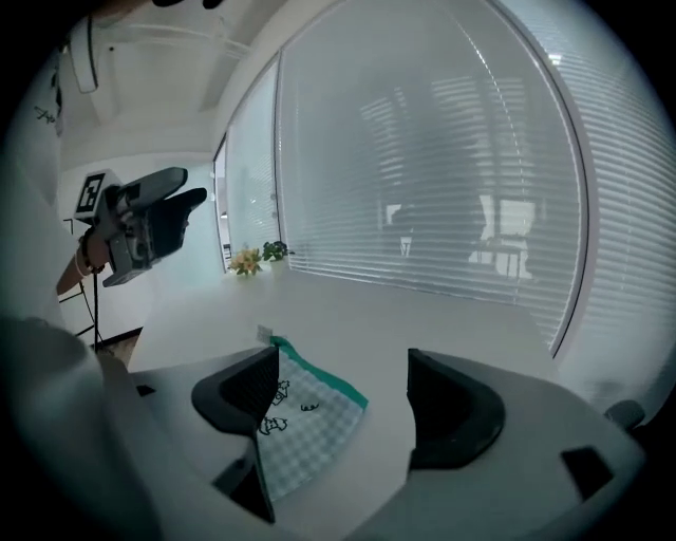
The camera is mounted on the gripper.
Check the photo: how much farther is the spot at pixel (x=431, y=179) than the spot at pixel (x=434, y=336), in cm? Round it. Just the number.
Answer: 10
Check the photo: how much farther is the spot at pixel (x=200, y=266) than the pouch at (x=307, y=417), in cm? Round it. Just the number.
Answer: 181
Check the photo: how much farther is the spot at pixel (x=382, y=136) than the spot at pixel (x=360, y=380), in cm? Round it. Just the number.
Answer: 20
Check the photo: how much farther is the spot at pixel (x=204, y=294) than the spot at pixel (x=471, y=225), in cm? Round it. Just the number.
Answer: 21
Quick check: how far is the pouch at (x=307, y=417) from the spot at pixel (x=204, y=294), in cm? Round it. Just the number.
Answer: 63
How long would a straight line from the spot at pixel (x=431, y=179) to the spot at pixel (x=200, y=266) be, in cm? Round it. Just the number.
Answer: 280
